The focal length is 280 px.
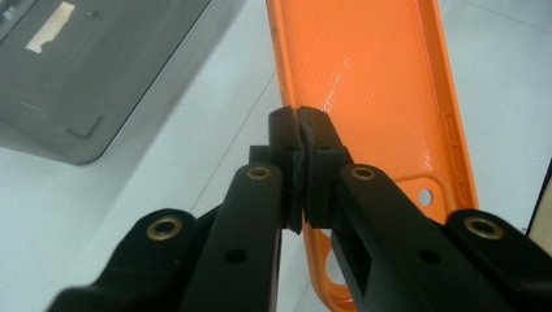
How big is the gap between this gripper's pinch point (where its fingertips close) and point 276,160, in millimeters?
25

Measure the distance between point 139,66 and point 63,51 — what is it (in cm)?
6.9

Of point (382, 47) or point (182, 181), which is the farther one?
point (182, 181)

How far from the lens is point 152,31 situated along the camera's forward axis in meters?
0.230

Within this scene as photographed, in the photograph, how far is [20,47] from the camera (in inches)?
9.18

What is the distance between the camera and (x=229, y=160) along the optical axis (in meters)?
0.202

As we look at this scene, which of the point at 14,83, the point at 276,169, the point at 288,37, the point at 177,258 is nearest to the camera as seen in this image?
the point at 177,258

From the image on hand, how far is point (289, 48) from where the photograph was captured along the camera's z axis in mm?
110

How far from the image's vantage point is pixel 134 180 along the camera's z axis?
7.94 inches

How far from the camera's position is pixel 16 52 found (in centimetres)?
23.2

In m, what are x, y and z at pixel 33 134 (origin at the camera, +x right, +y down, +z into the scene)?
(-0.184, -0.016, 0.213)

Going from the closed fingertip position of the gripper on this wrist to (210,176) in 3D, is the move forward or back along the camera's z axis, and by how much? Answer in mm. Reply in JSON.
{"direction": "forward", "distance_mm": 92}

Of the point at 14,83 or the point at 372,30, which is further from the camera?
the point at 14,83

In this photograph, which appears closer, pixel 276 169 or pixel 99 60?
pixel 276 169

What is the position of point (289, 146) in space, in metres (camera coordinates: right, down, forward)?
(0.004, -0.003, 0.086)

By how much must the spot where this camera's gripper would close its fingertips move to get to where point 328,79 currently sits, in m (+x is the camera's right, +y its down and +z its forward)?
(0.016, -0.026, 0.006)

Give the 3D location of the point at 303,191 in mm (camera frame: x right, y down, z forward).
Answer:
(9, 11, 87)

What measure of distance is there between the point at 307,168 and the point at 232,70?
0.517ft

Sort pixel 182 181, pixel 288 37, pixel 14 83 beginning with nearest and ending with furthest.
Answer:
1. pixel 288 37
2. pixel 182 181
3. pixel 14 83

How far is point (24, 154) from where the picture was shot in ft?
0.694

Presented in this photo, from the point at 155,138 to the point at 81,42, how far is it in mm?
111

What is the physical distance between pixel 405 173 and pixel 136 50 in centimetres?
22.0

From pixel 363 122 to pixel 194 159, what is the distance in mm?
130

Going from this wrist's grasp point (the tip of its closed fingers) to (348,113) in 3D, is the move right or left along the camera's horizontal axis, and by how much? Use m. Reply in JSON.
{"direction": "right", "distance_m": 0.025}

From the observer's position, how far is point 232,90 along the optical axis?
21.5 cm

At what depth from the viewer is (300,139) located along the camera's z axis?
3.57 inches

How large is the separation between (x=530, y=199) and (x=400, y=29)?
0.519 ft
